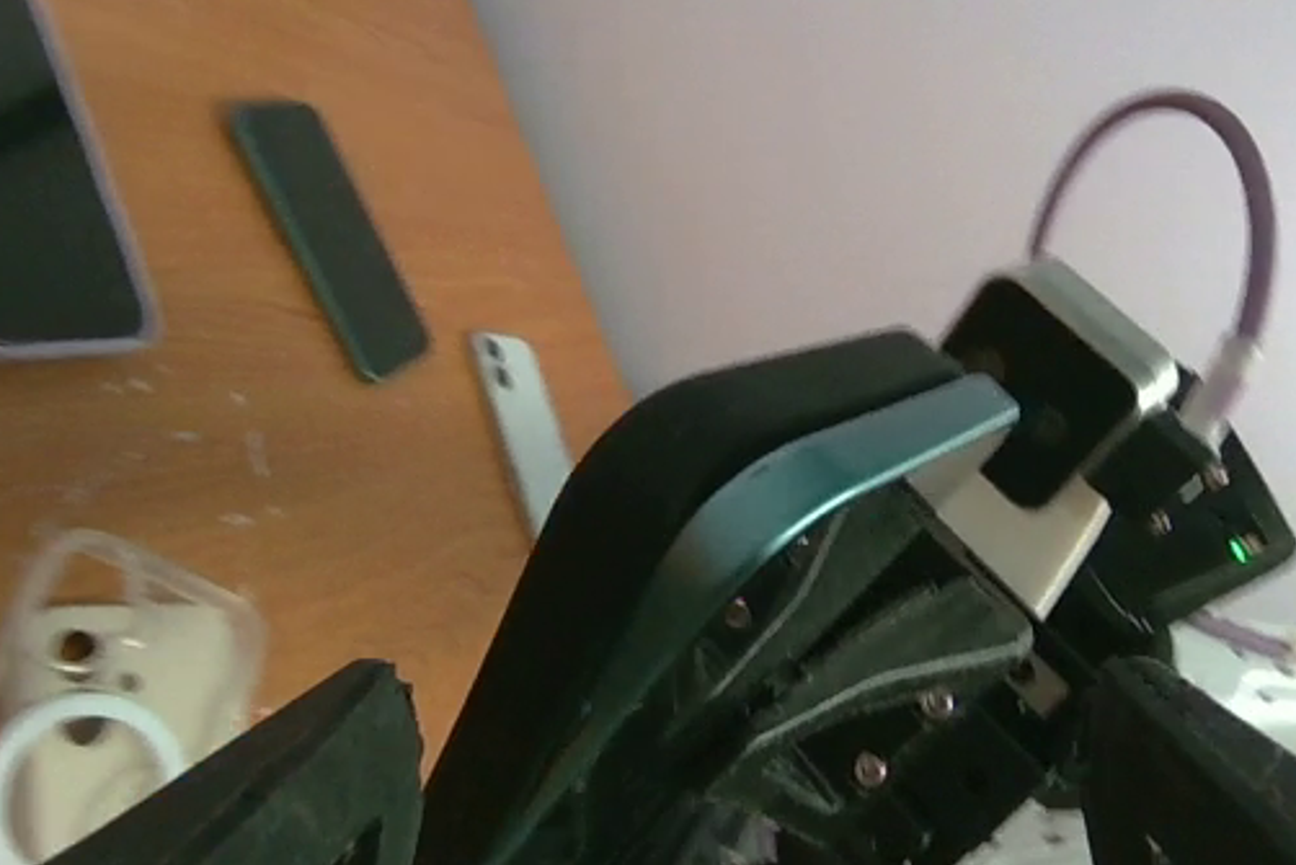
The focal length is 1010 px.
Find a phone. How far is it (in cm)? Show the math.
Position in the image: (290, 153)
Opposite edges: (263, 102), (400, 368)
Span in the image = √((400 - 263)² + (368 - 102)²) = 299 px
Actual span ≈ 14.7 cm
Depth = focal length · actual span / span in the image = 1010 · 14.7 / 299 = 49.7 cm
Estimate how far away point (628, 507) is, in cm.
9.0
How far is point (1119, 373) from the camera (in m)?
0.201
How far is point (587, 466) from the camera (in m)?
0.094
